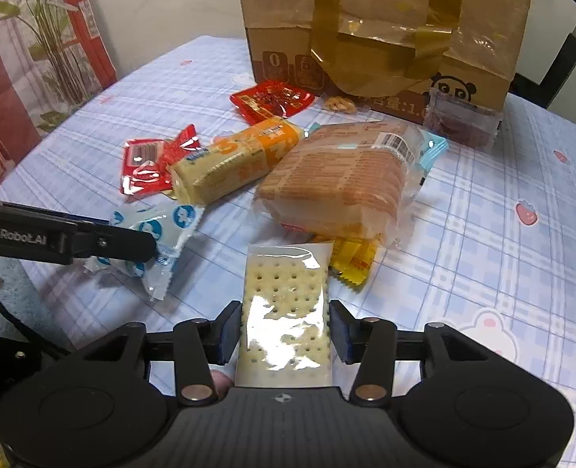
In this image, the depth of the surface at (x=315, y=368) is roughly 0.11 m.
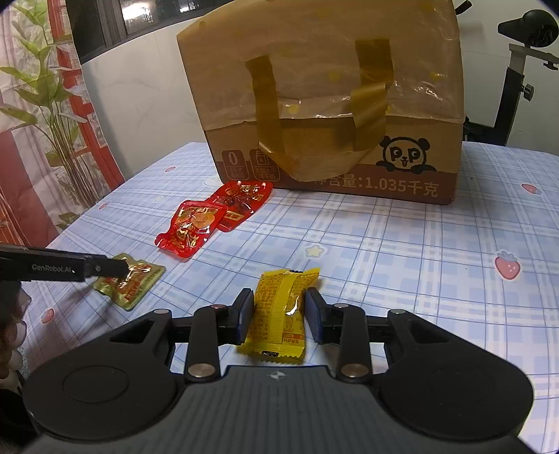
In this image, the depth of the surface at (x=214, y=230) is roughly 0.27 m.
